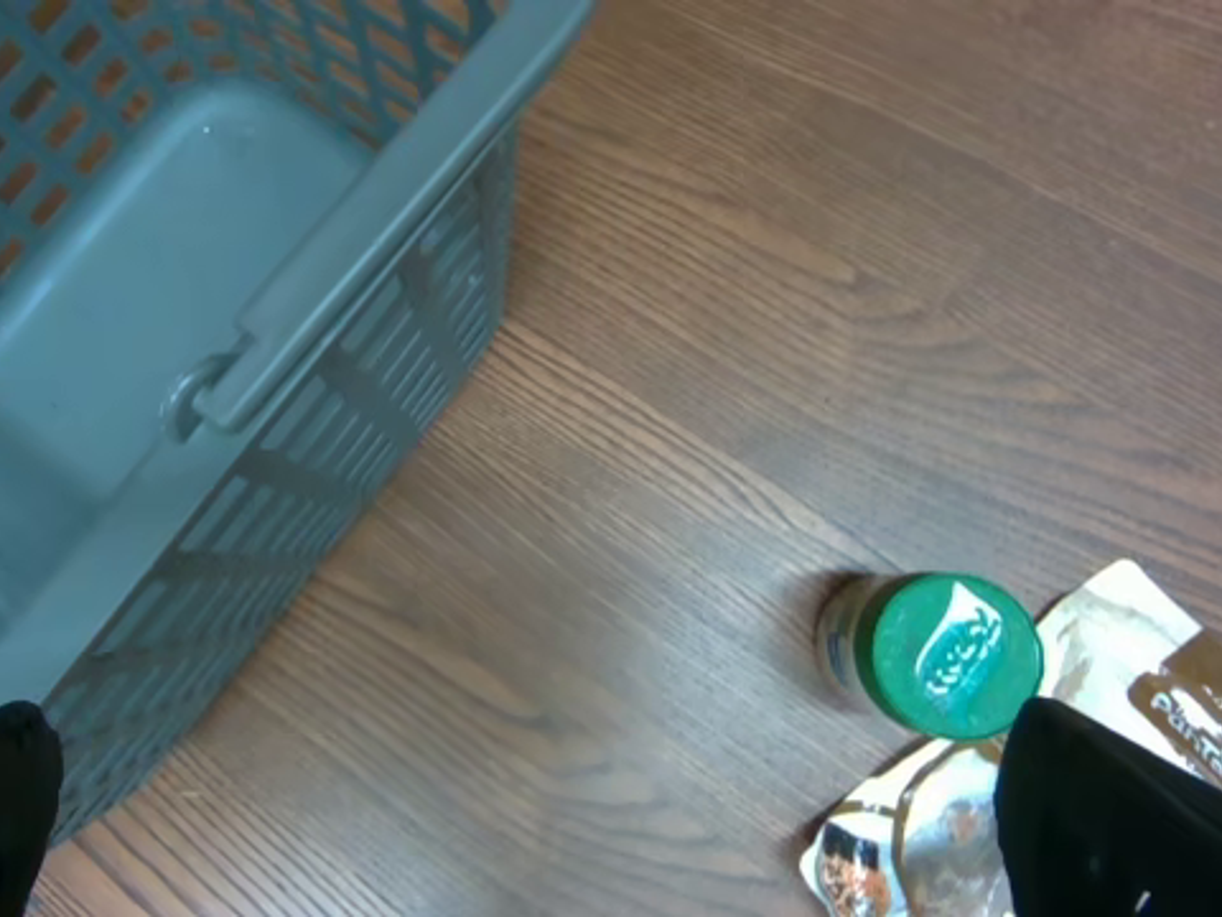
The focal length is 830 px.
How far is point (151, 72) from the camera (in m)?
0.431
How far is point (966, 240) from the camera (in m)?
0.437
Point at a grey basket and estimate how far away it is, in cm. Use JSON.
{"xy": [95, 245], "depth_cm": 44.5}
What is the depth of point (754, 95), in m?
0.461
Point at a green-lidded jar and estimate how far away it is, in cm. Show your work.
Pixel: (925, 635)
Edges: (930, 574), (930, 734)
Size in the image = 734 - 574 = 160 px
True size ≈ 6.2 cm
Distance = focal length * true size / size in the image = 830 * 6.2 / 160 = 32.2 cm
